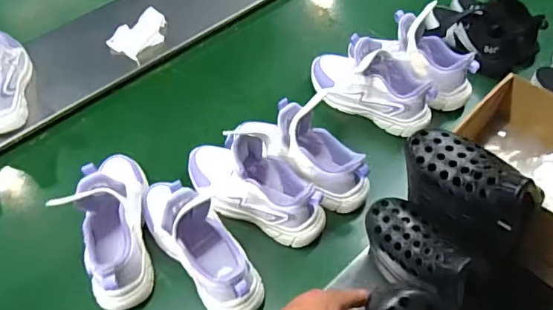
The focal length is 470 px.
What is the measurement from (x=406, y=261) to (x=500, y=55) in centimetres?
56.6

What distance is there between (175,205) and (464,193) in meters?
0.360

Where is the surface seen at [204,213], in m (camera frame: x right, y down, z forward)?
(-0.100, 0.082, 0.652)

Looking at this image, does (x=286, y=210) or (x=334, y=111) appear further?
(x=334, y=111)

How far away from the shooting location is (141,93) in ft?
3.024

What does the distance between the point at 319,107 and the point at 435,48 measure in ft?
0.799

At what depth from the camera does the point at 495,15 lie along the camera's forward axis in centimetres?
92.7

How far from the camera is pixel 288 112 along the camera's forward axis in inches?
28.30

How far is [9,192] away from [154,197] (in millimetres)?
273

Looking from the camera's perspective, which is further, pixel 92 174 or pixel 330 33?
pixel 330 33

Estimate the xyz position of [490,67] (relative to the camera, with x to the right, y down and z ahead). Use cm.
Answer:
(42.1, -17.3, 92.4)

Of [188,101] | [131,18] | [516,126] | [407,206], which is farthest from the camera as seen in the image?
[131,18]

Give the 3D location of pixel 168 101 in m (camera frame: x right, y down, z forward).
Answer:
(-0.209, -0.103, 0.911)

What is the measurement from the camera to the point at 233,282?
59.1 centimetres

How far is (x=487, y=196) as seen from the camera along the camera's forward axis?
504 mm

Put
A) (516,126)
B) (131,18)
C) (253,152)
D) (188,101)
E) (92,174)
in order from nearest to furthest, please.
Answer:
(92,174) < (253,152) < (516,126) < (188,101) < (131,18)

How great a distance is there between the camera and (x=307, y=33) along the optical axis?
1036 millimetres

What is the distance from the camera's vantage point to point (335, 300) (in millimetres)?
403

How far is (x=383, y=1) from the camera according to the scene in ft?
3.676

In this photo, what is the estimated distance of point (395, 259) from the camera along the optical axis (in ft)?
1.795

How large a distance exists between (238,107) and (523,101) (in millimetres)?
501

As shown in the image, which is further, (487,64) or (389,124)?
(487,64)

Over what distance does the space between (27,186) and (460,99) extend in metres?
0.791
